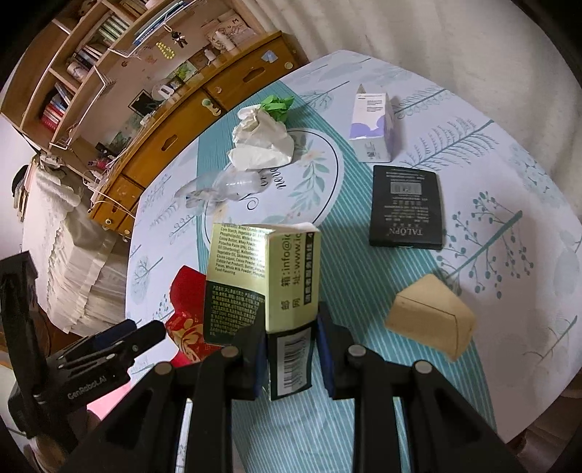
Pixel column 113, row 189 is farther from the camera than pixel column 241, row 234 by 599 mm.
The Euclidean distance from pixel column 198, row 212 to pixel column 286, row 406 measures 282 mm.
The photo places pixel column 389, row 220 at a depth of 163 mm.
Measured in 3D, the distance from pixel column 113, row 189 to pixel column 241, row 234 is 1003 mm.
